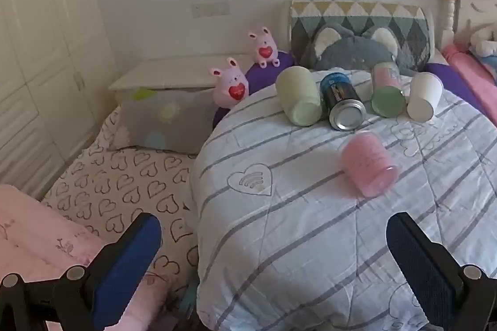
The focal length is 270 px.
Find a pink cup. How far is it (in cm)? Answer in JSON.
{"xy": [367, 163], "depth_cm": 32.0}
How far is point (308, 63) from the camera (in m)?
1.173
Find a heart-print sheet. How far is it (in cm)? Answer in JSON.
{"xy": [104, 189], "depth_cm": 101.1}
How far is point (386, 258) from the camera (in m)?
0.257
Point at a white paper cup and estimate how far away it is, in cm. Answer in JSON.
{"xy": [426, 85], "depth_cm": 44.9}
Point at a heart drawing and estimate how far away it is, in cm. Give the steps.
Pixel: (256, 179)
Opposite edges: (228, 178), (271, 180)
Size in pixels = √((271 - 228)² + (180 - 178)²) = 43 px
Physical size ≈ 6.3 cm
Depth = focal length × physical size / size in pixels = 270 × 6.3 / 43 = 39.6 cm
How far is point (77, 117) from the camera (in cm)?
159.4
